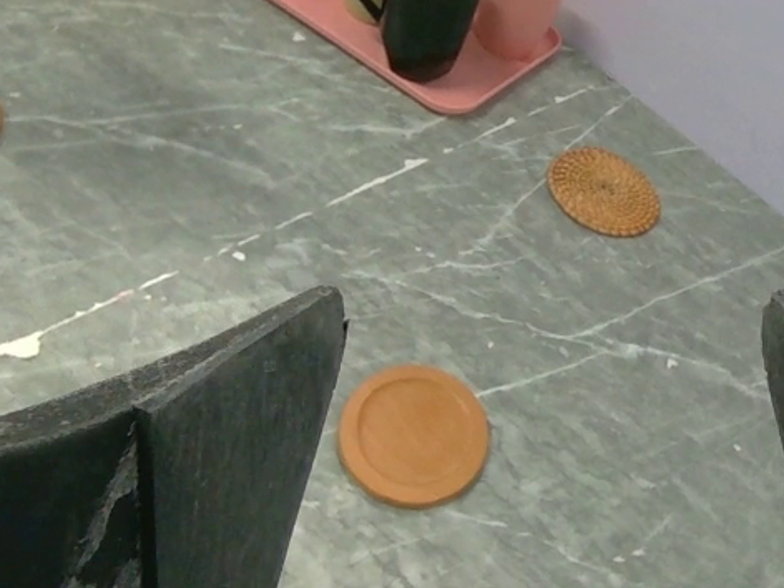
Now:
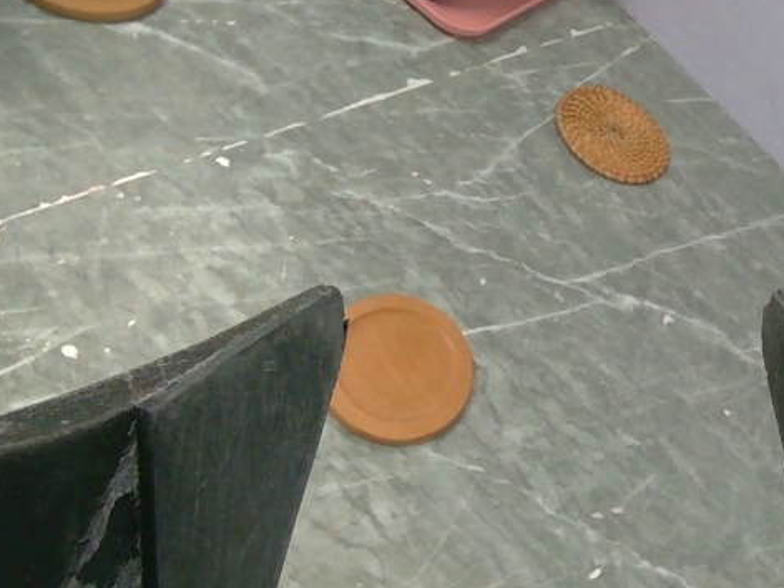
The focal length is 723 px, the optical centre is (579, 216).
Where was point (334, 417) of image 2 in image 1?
[360, 486]
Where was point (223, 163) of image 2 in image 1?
[239, 258]
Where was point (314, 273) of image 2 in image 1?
hidden
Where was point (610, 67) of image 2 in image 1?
[595, 127]
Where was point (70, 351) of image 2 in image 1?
hidden
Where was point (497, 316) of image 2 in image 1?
[507, 376]
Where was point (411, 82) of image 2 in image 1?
[408, 162]
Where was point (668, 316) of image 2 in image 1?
[672, 360]
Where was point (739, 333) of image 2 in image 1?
[743, 369]
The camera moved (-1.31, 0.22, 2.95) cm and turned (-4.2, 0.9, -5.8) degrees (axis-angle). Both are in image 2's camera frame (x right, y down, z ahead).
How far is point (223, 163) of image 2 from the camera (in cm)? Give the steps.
Match in image 1: (239, 258)
Lens distortion: small
Corrected for the turn = (239, 258) rotated by (4.2, -0.9, 5.8) degrees = (225, 170)
Disparity in y = 170 − 163 = 7 px, too small to triangulate
Depth ≈ 44.4 cm
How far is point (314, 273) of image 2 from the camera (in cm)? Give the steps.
Match in image 1: hidden, so can't triangulate
Depth ≈ 42.7 cm
